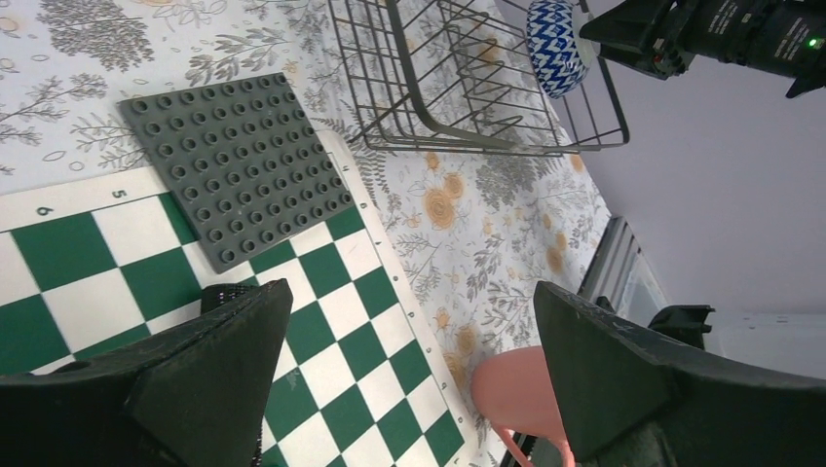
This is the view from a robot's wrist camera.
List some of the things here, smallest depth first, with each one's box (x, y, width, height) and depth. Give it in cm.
green white checkered board: [0, 132, 475, 335]; 24.2 cm
gray studded plate: [119, 73, 234, 199]; 31.0 cm
metal wire rack: [329, 0, 300, 156]; 49.4 cm

